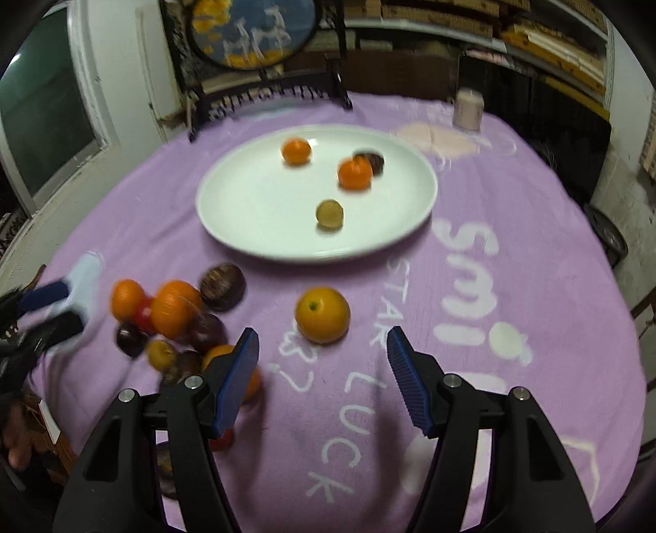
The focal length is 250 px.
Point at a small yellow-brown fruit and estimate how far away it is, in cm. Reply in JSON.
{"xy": [329, 213], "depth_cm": 21.7}
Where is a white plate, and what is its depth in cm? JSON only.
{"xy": [254, 221], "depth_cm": 24.3}
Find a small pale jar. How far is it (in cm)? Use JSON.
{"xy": [468, 108], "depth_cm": 37.9}
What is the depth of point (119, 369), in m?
0.148
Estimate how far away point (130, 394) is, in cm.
6.0
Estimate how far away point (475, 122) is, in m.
0.396
